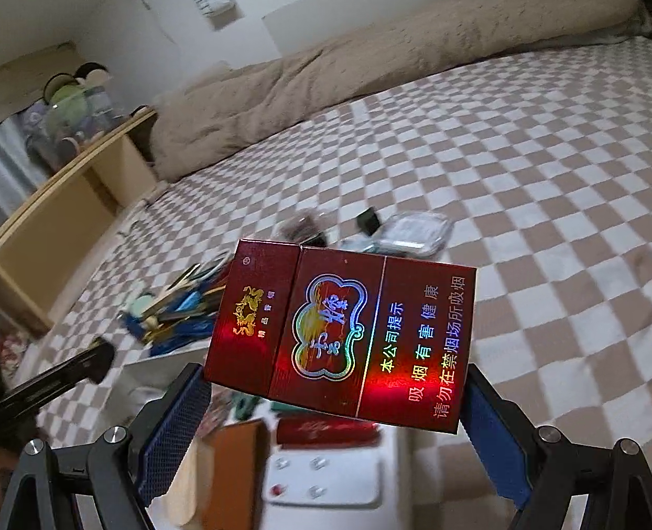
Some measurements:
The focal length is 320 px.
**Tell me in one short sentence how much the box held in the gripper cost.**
I can't tell its price from the photo.

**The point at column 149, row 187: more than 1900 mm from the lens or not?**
No

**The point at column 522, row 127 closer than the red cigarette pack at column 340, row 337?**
No

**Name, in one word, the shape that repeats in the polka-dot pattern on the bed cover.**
Squares

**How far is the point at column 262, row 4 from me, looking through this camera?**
924 mm

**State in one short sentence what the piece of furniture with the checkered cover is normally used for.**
It looks like a bed, which is used for sleeping or resting.

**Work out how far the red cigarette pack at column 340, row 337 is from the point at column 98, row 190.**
1384 mm

